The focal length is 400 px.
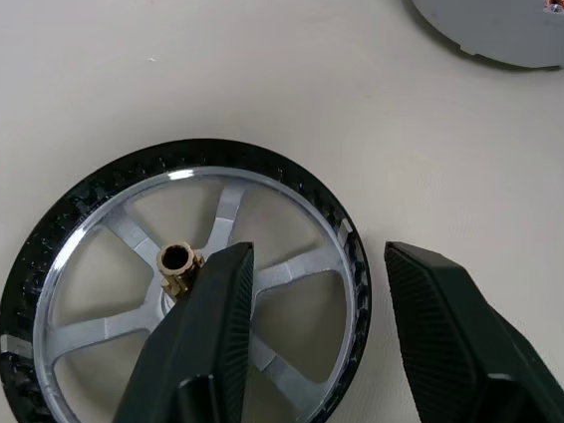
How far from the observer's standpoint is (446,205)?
0.119 m

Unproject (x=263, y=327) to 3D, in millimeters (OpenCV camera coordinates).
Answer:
(-5, 31, 103)

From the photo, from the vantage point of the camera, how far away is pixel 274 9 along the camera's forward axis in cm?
15.6

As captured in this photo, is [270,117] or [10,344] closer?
[10,344]

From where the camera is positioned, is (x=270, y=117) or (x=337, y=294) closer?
(x=337, y=294)

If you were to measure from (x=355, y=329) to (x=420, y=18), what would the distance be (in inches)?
4.90

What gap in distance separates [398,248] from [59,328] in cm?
9.0

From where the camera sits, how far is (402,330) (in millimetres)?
96

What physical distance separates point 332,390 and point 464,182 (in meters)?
0.076

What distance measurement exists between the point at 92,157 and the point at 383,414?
0.374 feet

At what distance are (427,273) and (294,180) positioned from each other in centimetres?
5.3

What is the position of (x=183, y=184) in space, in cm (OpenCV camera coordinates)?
(-3.0, -0.8, 12.1)

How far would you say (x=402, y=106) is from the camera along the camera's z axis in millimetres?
137

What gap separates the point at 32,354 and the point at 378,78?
0.136 metres

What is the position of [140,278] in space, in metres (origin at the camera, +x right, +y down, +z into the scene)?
(-0.040, 0.019, 0.111)

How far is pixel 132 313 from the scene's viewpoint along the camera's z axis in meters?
0.104

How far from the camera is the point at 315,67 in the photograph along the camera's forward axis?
0.142 m

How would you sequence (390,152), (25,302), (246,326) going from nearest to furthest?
(246,326), (25,302), (390,152)

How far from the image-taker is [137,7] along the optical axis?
0.162 m

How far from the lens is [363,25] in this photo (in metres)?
0.153

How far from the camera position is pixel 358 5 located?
157 millimetres

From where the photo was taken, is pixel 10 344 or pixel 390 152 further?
pixel 390 152

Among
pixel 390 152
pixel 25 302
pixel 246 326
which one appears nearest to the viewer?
pixel 246 326
